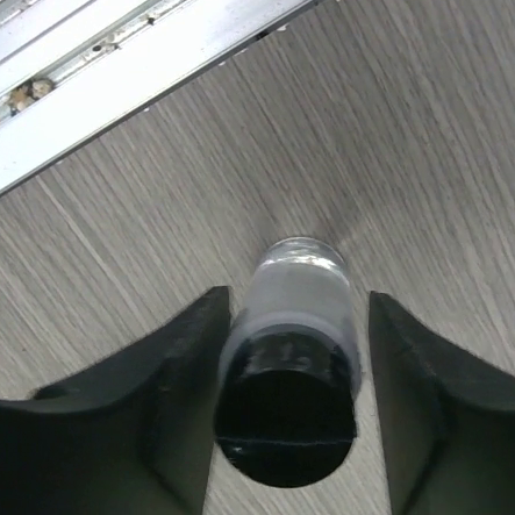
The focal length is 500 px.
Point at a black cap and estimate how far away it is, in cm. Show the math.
Position in the image: (283, 419)
Edge pixels: (274, 326), (292, 486)
Span in pixels = sqrt((292 - 274)^2 + (486 - 326)^2) = 161 px
Real span ≈ 3.3 cm
Depth = focal length * real span / span in pixels = 500 * 3.3 / 161 = 10.2 cm
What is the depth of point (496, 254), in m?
0.18
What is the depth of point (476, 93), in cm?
17.0
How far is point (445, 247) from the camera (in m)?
0.18
